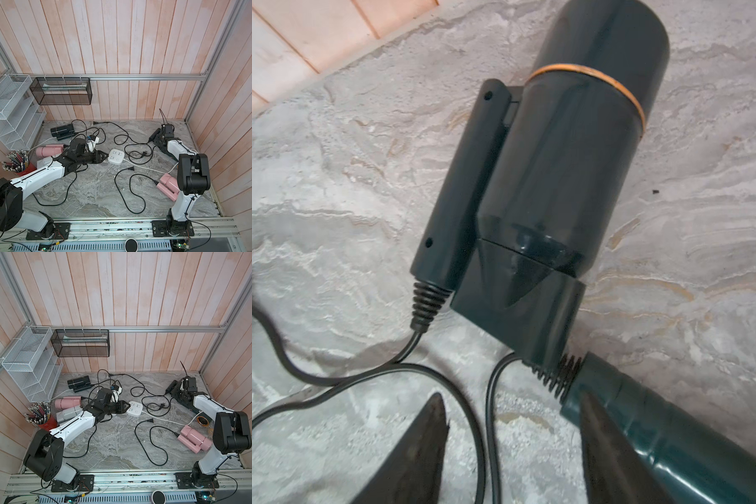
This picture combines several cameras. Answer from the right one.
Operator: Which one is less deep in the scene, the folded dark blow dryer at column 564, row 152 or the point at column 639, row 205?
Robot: the folded dark blow dryer at column 564, row 152
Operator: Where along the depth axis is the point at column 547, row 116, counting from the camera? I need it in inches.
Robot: 5.0 in
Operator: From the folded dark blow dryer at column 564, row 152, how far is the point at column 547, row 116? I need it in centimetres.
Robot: 1.8 cm
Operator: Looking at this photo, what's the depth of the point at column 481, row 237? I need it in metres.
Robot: 0.139 m
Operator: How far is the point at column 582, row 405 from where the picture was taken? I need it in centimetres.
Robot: 9.2 cm
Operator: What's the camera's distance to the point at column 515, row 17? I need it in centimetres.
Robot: 22.0 cm
